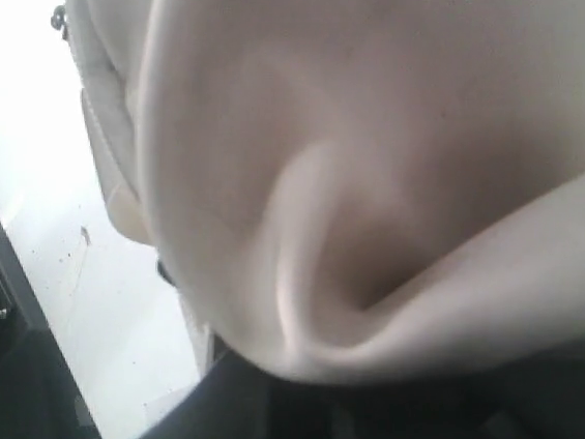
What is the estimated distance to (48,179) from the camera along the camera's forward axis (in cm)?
44.6

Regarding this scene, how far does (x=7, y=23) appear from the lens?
544 millimetres

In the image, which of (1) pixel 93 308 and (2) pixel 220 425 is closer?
(2) pixel 220 425

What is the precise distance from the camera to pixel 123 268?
37.3 cm

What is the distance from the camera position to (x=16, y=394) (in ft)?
1.327

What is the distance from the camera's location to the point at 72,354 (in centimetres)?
38.5

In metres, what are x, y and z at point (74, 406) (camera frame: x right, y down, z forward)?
(-0.165, 0.141, 0.393)

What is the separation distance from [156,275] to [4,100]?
0.984 feet

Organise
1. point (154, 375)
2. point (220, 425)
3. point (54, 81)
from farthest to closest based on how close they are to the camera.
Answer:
point (54, 81), point (154, 375), point (220, 425)

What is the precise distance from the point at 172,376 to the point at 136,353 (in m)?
0.038

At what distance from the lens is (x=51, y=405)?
1.305 feet

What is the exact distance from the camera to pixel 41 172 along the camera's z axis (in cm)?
45.3

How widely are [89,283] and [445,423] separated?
366 mm

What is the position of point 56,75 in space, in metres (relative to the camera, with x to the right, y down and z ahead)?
(-0.219, -0.134, 0.472)

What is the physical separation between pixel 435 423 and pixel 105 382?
339 millimetres

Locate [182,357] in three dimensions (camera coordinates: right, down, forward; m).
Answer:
(-0.069, 0.087, 0.327)

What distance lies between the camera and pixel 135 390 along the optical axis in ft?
1.129

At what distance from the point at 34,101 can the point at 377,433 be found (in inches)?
19.98

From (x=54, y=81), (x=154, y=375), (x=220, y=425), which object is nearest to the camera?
(x=220, y=425)

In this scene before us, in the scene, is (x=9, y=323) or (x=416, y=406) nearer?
(x=416, y=406)

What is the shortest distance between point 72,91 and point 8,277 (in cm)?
16.9

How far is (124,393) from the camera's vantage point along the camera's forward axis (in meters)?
0.349

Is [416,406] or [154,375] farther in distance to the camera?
[154,375]
